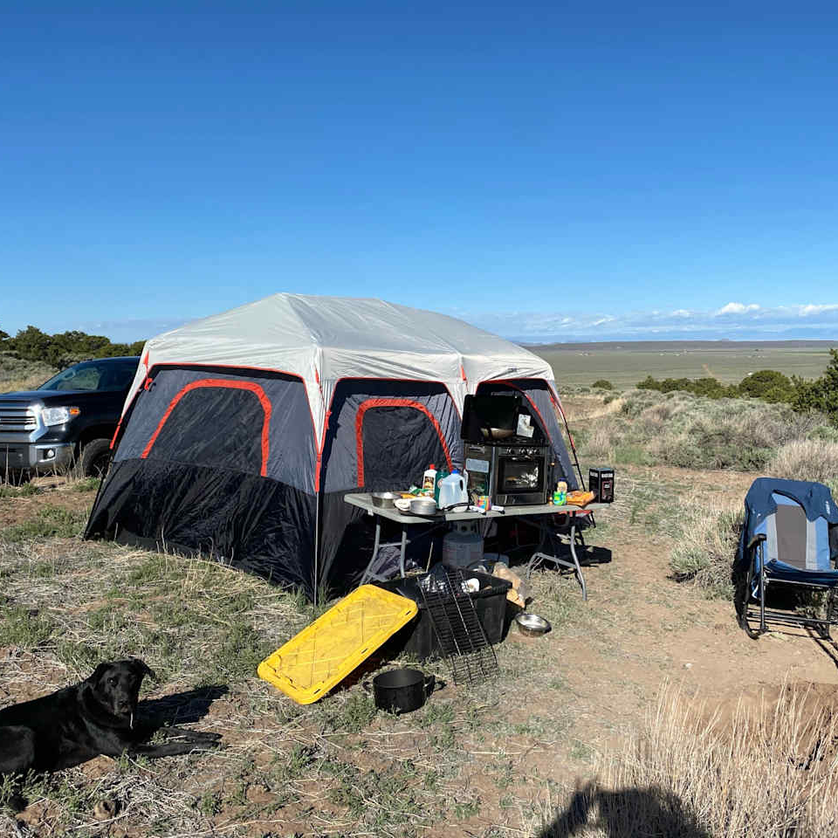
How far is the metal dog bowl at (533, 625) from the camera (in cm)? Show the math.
Edge pixels: (514, 620), (551, 628)
Real span ~ 30.0 cm
Span in pixels = sqrt((551 - 514)**2 + (628 - 620)**2) = 38 px
Focal length ~ 730 px
Depth = focal length * real span / span in pixels = 730 * 30.0 / 38 = 576.3 cm
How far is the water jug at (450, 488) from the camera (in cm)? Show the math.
Edge pixels: (452, 471), (452, 509)
Real span ~ 31.7 cm
Span in pixels = 509 - 471 = 38 px
Depth = focal length * real span / span in pixels = 730 * 31.7 / 38 = 609.0 cm
